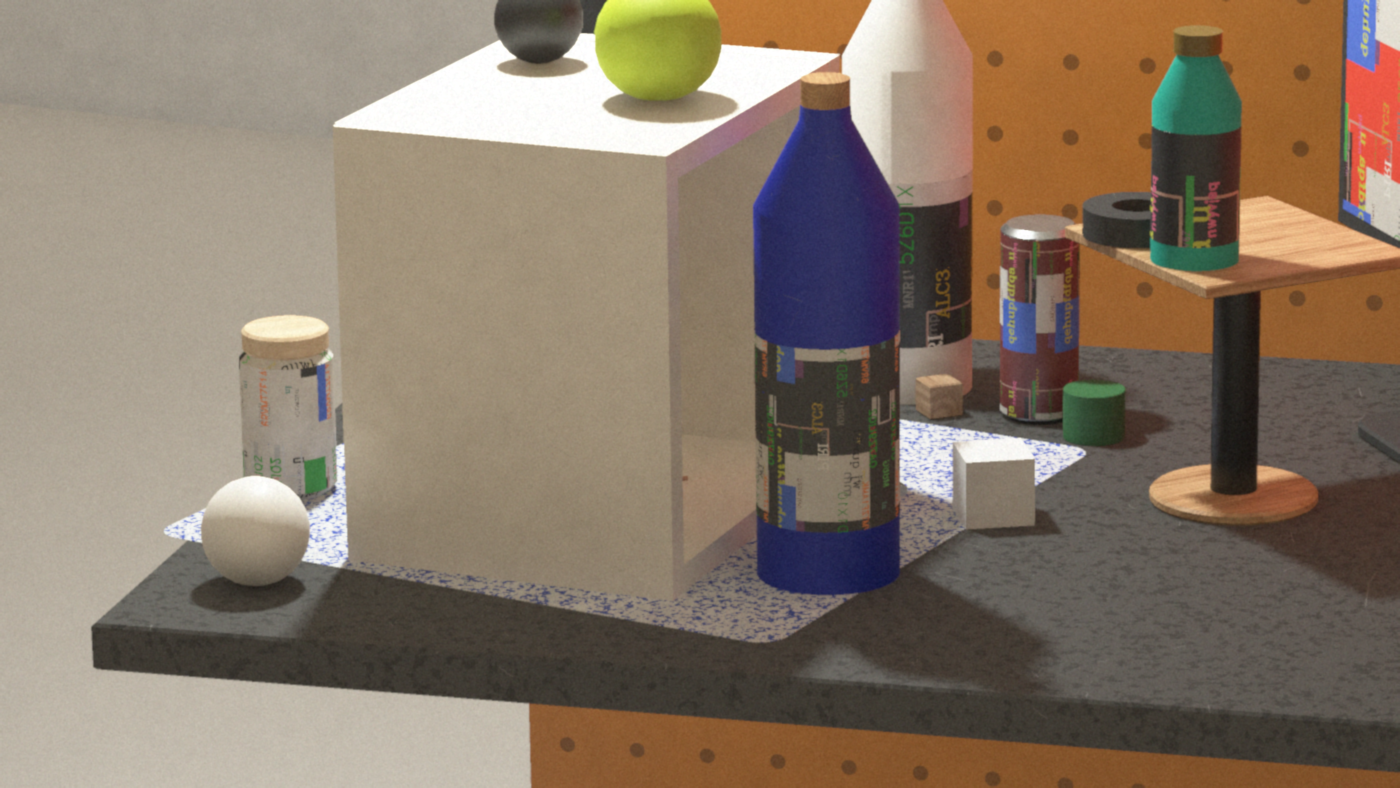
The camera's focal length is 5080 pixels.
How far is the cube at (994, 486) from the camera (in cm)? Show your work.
Physical size ≈ 5.6 cm
Opposite edges: (994, 440), (994, 527)
Size in the image = 527 - 440 = 87 px
Depth = focal length · physical size / size in the image = 5080 · 5.6 / 87 = 327.0 cm
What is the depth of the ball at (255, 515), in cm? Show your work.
Physical size ≈ 6.6 cm
Opposite edges: (255, 477), (255, 585)
Size in the image = 585 - 477 = 108 px
Depth = focal length · physical size / size in the image = 5080 · 6.6 / 108 = 310.4 cm
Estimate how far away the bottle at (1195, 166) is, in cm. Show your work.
Physical size ≈ 15.1 cm
Opposite edges: (1194, 270), (1198, 25)
Size in the image = √((1198 - 1194)² + (270 - 25)²) = 245 px
Depth = focal length · physical size / size in the image = 5080 · 15.1 / 245 = 313.1 cm
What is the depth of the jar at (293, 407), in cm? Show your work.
Physical size ≈ 5.9 cm
Opposite edges: (241, 409), (334, 406)
Size in the image = √((334 - 241)² + (409 - 406)²) = 93 px
Depth = focal length · physical size / size in the image = 5080 · 5.9 / 93 = 322.3 cm
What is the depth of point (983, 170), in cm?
379.5
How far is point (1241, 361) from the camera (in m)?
3.204
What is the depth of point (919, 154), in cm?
340.6
